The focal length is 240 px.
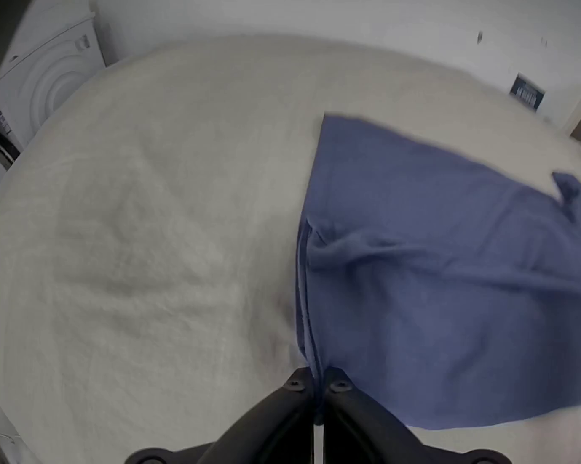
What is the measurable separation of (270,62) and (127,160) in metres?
0.347

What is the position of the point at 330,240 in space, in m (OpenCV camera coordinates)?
(0.031, 0.007, 0.182)

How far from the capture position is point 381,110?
0.307m

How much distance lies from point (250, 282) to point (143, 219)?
129 millimetres

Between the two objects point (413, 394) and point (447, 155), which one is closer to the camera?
point (413, 394)

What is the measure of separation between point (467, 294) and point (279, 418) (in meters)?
0.180

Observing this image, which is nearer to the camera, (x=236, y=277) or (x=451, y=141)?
(x=236, y=277)

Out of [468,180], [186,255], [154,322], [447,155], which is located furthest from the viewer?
[447,155]

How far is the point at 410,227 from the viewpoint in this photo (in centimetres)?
18.8

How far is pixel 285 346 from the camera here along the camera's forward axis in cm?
14.6

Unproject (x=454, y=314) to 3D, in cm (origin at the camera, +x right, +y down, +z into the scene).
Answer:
(12.9, 6.2, 15.0)

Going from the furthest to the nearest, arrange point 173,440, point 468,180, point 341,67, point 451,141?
point 341,67 > point 451,141 > point 468,180 > point 173,440

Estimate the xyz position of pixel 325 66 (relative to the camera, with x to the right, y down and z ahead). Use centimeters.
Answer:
(6.0, -34.4, 41.6)

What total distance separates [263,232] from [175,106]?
0.295 metres

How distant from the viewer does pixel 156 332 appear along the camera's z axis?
5.87 inches

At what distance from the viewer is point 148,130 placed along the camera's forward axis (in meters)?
0.293

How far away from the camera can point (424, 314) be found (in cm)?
15.2

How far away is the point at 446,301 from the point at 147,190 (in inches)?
11.82

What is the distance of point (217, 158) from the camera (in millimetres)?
244

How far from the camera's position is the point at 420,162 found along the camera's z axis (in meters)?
0.238

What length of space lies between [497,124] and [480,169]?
0.268 m

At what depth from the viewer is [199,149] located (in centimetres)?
25.5

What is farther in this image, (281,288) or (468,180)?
(468,180)
